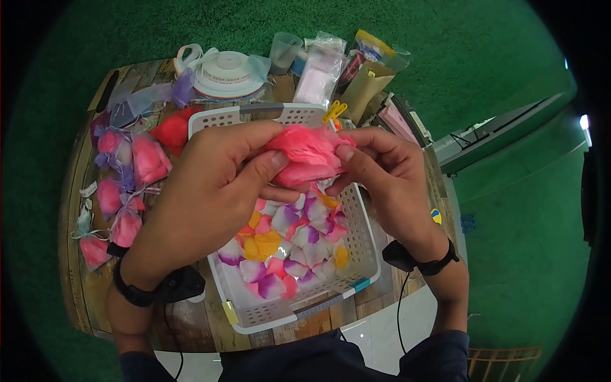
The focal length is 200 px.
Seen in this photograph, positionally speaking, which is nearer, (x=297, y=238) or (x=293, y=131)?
(x=293, y=131)

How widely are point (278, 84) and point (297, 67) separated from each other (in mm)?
83

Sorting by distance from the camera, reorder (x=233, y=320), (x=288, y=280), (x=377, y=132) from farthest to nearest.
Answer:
(x=288, y=280) > (x=233, y=320) > (x=377, y=132)

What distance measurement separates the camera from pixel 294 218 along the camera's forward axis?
34.4 centimetres

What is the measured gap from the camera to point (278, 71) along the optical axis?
45.1 cm

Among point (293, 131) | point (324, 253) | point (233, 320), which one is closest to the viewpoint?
point (293, 131)

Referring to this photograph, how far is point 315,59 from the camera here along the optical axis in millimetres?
420

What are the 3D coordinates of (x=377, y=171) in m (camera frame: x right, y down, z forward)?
(0.064, -0.021, 0.150)

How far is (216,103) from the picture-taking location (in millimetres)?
375

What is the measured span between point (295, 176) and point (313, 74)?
0.42 meters

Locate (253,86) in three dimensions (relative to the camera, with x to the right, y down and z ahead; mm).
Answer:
(-109, -268, 418)

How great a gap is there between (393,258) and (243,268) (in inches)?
9.09

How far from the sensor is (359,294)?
0.36 metres

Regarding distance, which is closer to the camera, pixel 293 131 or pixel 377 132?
pixel 293 131

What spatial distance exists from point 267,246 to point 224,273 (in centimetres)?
8.8

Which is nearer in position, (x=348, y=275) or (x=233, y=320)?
(x=233, y=320)

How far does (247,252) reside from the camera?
0.30m

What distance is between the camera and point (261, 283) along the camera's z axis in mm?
301

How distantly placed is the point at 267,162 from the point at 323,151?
0.04 meters

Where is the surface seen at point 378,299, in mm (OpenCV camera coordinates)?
(181, 234, 376)

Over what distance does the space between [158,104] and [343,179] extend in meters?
0.43

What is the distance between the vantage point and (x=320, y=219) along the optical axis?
36.2 centimetres

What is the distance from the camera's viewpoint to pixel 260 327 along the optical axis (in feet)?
0.70
